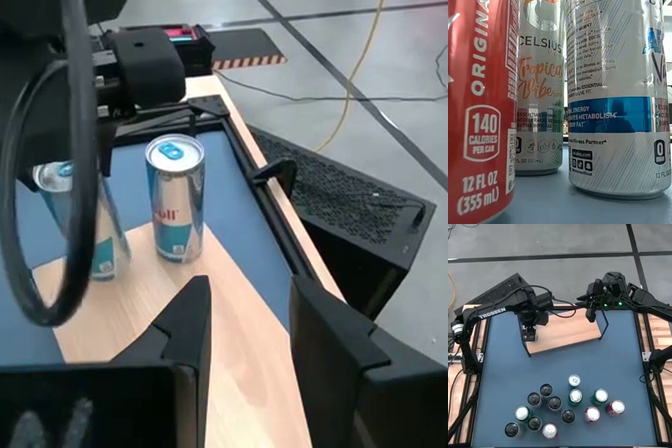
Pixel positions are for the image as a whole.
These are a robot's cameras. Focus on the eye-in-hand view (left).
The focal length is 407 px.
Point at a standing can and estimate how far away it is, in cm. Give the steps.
Pixel: (174, 197)
Edge pixels: (151, 198), (203, 198)
Span in pixels = 203 − 151 = 52 px
Real span ≈ 4.8 cm
Depth = focal length × real span ÷ span in pixels = 407 × 4.8 ÷ 52 = 37.6 cm
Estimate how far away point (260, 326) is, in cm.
39.7
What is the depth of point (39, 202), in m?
0.556
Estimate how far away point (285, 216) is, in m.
0.538
